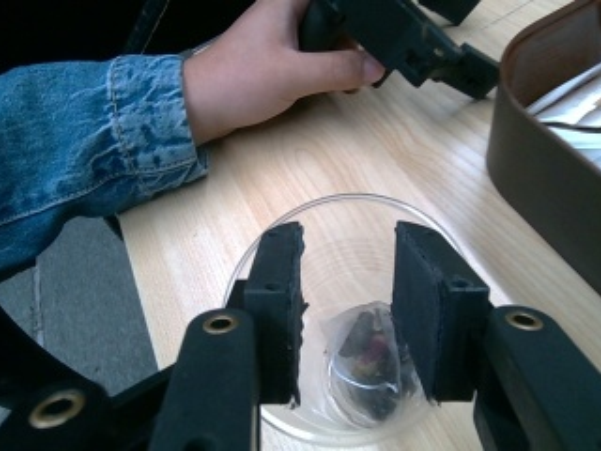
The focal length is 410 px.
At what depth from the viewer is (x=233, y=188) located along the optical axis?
268 millimetres

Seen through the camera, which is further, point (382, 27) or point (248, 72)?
point (248, 72)

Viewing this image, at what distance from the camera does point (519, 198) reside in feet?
0.653

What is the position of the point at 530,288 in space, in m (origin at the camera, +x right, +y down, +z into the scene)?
(0.108, 0.030, 0.187)

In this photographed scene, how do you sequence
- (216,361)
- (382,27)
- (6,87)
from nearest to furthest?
(216,361)
(382,27)
(6,87)

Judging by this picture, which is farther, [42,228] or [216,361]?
[42,228]

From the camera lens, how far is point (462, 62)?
22.4cm

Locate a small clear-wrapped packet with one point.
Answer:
[365,361]

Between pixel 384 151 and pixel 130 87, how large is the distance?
0.500 feet

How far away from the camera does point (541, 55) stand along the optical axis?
19.5 cm

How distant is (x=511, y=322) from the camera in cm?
6.7

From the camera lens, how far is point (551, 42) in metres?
0.192

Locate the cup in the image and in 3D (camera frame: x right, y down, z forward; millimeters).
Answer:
(340, 220), at (23, -3, 234)

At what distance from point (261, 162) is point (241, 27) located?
0.269 ft

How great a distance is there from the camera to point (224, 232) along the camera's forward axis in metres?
0.252

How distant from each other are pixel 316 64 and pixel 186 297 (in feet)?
0.496

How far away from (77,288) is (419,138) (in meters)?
1.324

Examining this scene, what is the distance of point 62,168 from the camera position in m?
0.231

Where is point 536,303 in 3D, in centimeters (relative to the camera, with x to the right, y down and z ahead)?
(10.9, 3.6, 18.3)
